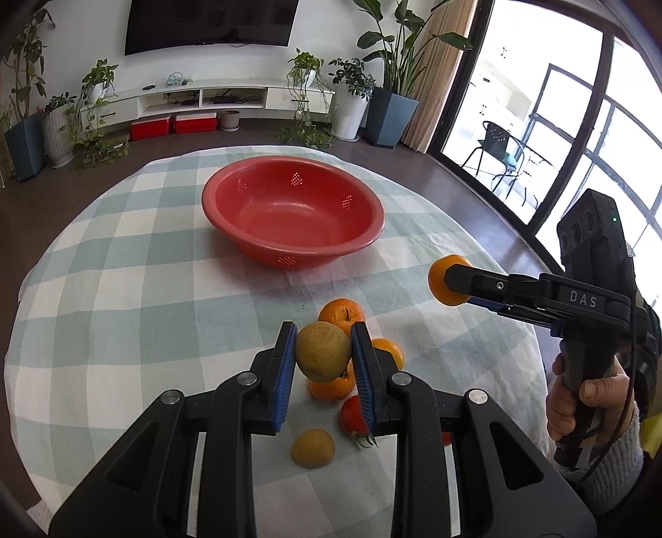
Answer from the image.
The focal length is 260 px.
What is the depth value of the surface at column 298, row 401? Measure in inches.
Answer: 6.7 inches
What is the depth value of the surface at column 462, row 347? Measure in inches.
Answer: 9.2 inches
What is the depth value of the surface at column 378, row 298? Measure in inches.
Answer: 10.2 inches
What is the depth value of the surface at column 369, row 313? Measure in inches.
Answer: 9.5 inches
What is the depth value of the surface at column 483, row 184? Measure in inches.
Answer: 84.7 inches
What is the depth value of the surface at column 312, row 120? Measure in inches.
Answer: 74.3 inches
